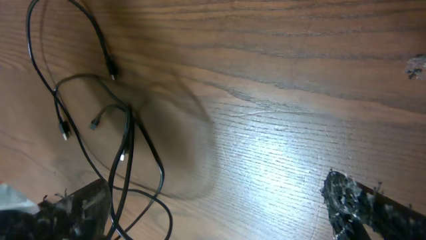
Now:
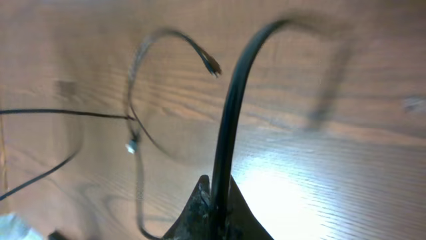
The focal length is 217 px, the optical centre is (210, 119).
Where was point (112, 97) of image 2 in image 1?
[58, 66]
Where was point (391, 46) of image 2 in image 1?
out of view
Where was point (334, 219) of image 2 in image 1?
[306, 204]
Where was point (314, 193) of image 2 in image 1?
[284, 177]
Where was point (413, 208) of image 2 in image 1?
[393, 197]
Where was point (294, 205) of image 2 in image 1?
[263, 188]
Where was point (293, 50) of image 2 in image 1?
out of view
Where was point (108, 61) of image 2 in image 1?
[41, 19]
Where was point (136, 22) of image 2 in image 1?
out of view
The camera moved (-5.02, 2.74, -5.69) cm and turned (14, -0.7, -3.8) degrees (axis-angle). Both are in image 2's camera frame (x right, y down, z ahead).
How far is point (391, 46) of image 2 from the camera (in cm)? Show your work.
In image 1: out of view, so can't triangulate
Depth by eye ≈ 20.6 cm
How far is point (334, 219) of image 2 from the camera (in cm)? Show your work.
In image 1: (306, 204)
Lens distortion: small
With the camera's turn undone = (306, 204) rotated by (-14, 0.7, 3.8) degrees = (315, 282)
Disparity in y = 282 − 219 = 63 px
Pixels from centre = 282 − 119 = 163 px
Depth = (focal length × move down − pixels from centre × move ahead) / disparity = (217 × 2.74 − 163 × (-5.69)) / 63 = (594.58 − (-927.47)) / 63 = 1522.05 / 63 = 24.2 cm
